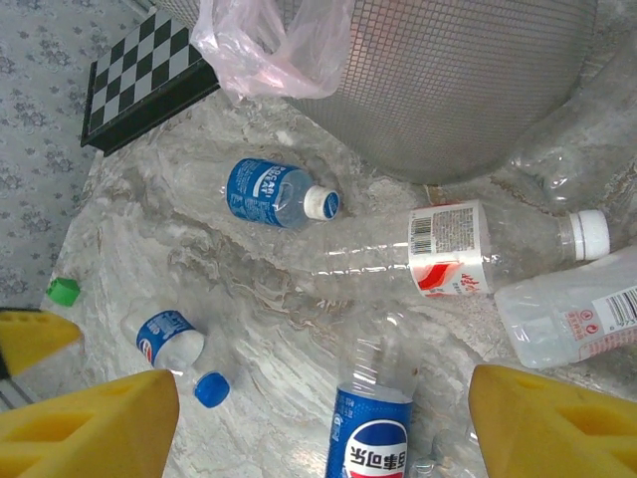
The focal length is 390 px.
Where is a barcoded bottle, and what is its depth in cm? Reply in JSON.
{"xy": [564, 318], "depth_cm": 21.7}
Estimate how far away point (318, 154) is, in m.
0.42
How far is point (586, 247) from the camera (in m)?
0.24
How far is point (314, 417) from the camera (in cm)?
35.1
